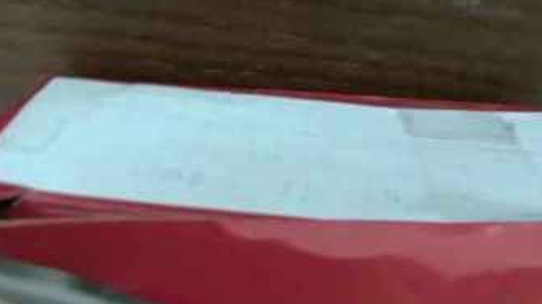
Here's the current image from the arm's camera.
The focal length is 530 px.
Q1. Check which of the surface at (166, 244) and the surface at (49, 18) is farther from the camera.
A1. surface at (49, 18)

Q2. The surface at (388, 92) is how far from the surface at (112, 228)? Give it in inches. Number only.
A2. 1.7

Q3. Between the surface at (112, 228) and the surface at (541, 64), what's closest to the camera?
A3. surface at (112, 228)

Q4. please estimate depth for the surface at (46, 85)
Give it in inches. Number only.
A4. 2.8

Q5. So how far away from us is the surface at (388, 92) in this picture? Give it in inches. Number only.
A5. 3.0

